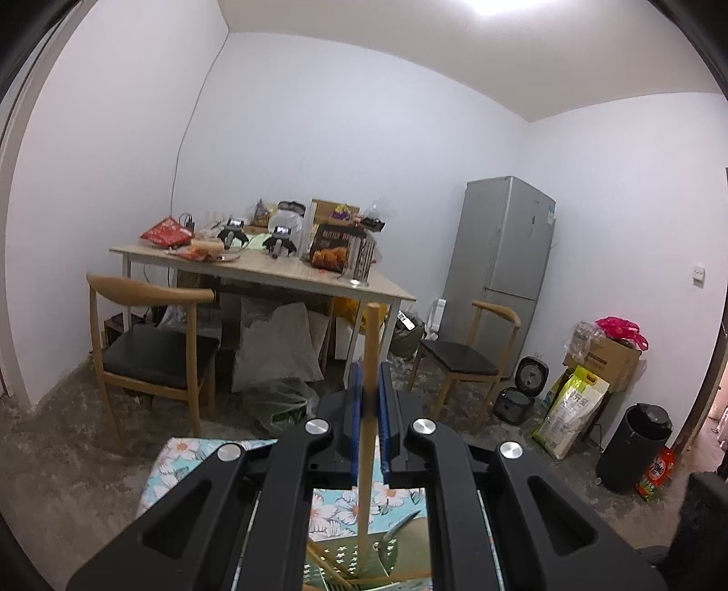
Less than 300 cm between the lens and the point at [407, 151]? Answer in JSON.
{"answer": true}

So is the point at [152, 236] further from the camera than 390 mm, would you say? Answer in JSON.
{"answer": true}

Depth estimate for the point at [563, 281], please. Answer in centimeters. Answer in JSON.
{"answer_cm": 184.0}

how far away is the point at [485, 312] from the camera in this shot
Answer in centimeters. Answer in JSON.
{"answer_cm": 191.9}

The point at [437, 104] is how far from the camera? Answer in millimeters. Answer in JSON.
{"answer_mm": 2005}

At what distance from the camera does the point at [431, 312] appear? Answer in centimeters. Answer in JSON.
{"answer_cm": 236.6}

